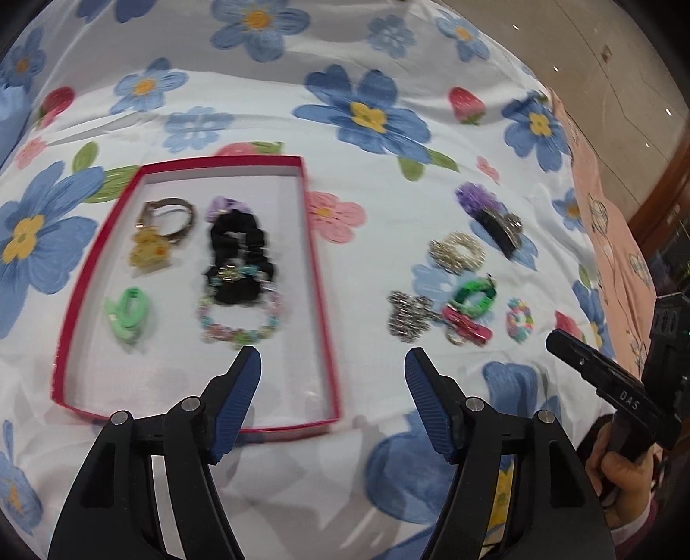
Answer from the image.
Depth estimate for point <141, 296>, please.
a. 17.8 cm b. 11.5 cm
a
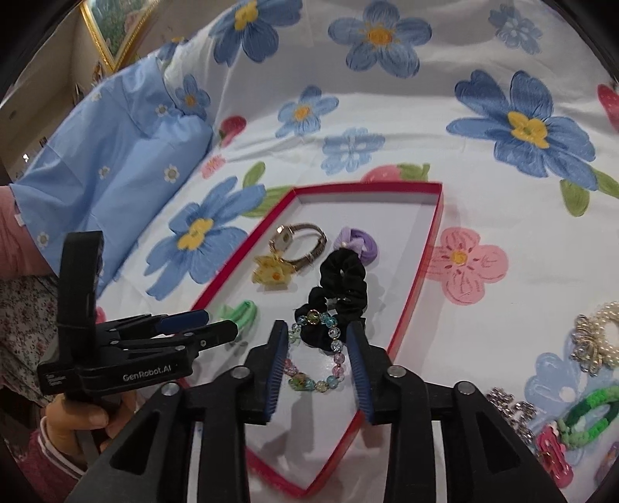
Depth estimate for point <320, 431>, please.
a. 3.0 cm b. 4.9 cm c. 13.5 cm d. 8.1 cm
c
